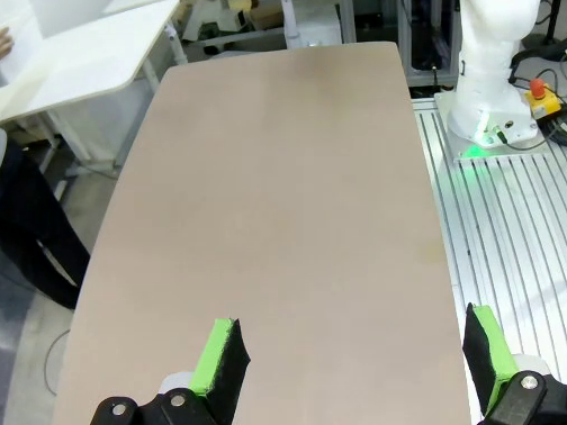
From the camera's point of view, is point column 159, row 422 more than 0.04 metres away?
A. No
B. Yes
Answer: B.
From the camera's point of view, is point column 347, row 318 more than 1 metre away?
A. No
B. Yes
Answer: A.
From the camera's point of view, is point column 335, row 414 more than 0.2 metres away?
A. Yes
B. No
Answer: A.
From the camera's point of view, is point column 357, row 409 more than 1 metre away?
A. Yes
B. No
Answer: B.
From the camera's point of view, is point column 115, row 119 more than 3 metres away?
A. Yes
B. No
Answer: B.
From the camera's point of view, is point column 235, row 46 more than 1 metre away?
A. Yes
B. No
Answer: A.
